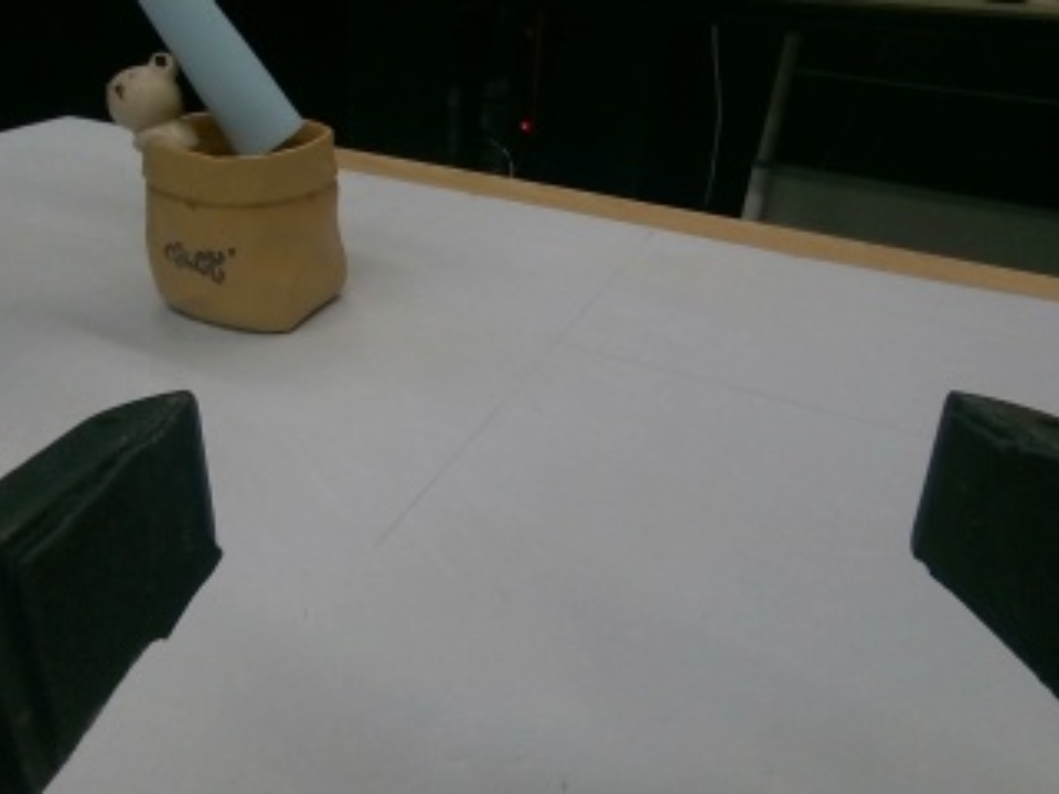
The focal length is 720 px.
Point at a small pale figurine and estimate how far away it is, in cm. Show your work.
Position in the image: (143, 90)
Edge pixels: (114, 117), (181, 99)
Size in pixels = √((181 − 114)² + (117 − 99)²) = 69 px
Real size ≈ 2.6 cm
Distance = focal length × real size ÷ size in pixels = 720 × 2.6 ÷ 69 = 27.1 cm
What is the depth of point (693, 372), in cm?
29.1
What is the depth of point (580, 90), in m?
1.760
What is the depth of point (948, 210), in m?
1.457
